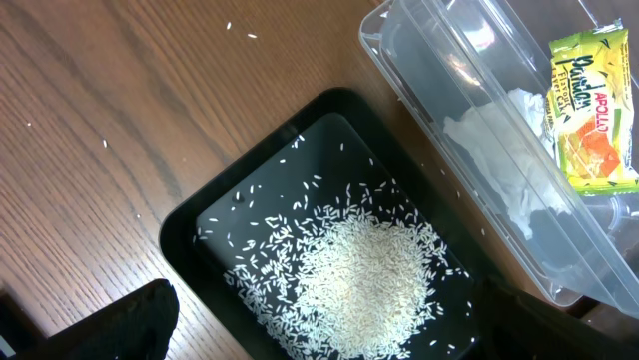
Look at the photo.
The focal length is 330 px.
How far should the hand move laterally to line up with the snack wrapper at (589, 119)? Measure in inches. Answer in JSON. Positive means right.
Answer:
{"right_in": 8.5}
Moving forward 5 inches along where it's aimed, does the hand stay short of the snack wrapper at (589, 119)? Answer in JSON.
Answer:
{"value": true}
